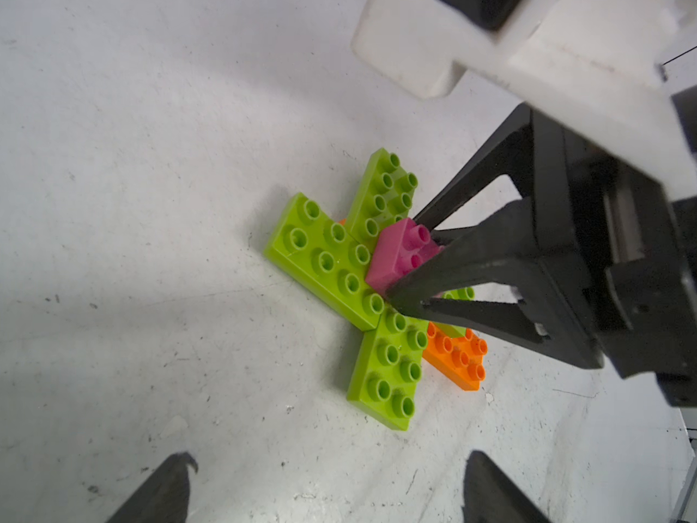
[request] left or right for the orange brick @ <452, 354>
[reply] It's right for the orange brick @ <452, 354>.
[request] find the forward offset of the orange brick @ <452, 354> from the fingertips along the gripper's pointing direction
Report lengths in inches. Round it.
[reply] Around 4 in forward.
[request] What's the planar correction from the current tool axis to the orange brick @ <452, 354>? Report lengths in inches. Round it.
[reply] The gripper should go 3 in right and 2 in down.
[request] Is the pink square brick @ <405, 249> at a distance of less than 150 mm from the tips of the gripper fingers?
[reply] yes
